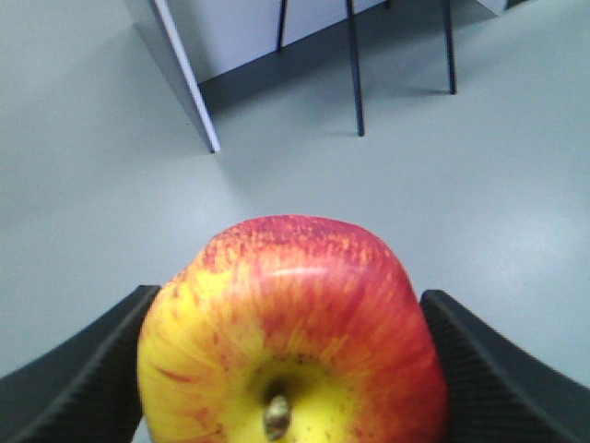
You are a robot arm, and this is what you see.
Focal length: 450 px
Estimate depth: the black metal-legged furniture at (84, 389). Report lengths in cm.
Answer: about 7.8 cm
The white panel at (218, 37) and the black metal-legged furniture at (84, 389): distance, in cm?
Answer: about 159.0 cm
